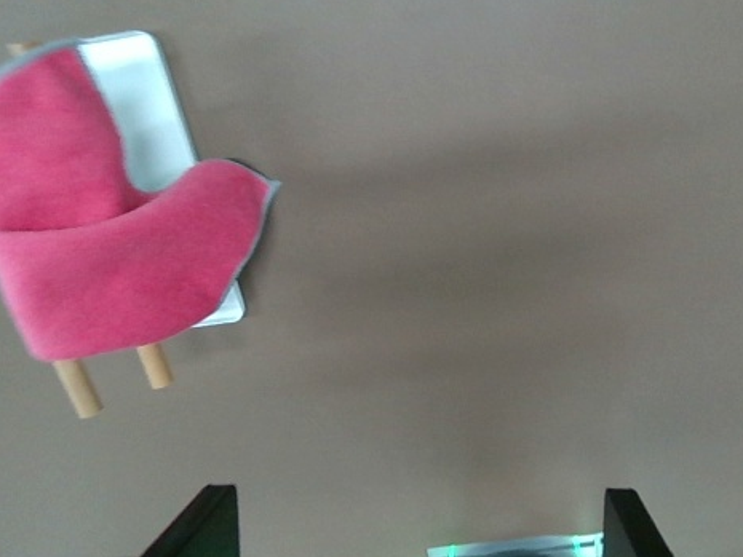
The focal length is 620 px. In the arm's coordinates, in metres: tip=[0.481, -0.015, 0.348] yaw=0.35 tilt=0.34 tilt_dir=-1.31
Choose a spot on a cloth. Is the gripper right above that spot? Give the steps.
Cloth: at (104, 265)
Where the gripper would land: (462, 157)
Gap right in the image: about -0.230 m
Gap up in the image: about -0.036 m
Image right, in the arm's axes = (cos(yaw), sin(yaw)) = (cos(0.35), sin(0.35)) = (0.939, 0.343)
Image up, in the arm's axes = (-sin(yaw), cos(yaw)) = (-0.343, 0.939)
Move = gap right * image right + gap up * image up = -0.230 * (0.939, 0.343) + (-0.036) * (-0.343, 0.939) = (-0.204, -0.113) m
New position = tip + move = (0.481, -0.015) + (-0.204, -0.113) = (0.277, -0.128) m
Distance to move = sqrt((-0.204)^2 + (-0.113)^2) = 0.233 m
Lined up (within 0.02 m)? 0.233 >= 0.02, so no
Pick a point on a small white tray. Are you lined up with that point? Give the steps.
Small white tray: at (127, 63)
Where the gripper would land: (462, 157)
Gap right in the image: about -0.251 m
Gap up in the image: about 0.078 m
Image right, in the arm's axes = (cos(yaw), sin(yaw)) = (cos(0.35), sin(0.35)) = (0.939, 0.343)
Image up, in the arm's axes = (-sin(yaw), cos(yaw)) = (-0.343, 0.939)
Move = gap right * image right + gap up * image up = -0.251 * (0.939, 0.343) + 0.078 * (-0.343, 0.939) = (-0.262, -0.013) m
New position = tip + move = (0.481, -0.015) + (-0.262, -0.013) = (0.219, -0.028) m
Distance to move = sqrt((-0.262)^2 + (-0.013)^2) = 0.262 m
Lined up (within 0.02 m)? 0.262 >= 0.02, so no
